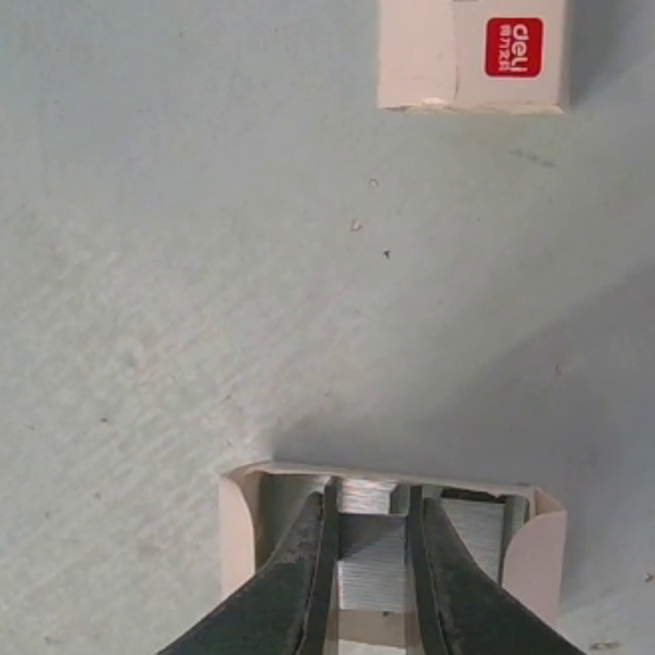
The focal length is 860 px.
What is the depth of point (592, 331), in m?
0.155
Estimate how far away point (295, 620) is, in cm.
9.0
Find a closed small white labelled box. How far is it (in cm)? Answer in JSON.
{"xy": [472, 14], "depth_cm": 13.0}
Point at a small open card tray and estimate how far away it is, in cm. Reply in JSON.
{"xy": [245, 536], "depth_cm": 16.2}
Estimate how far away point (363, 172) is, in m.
0.157
